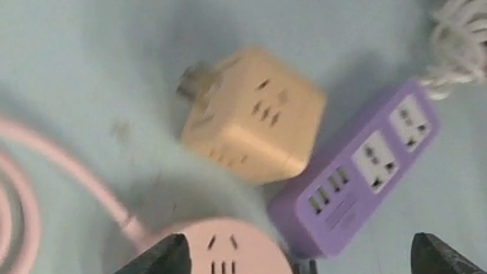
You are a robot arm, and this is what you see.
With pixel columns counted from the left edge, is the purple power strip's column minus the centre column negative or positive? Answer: positive
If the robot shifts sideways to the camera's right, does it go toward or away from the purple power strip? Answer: toward
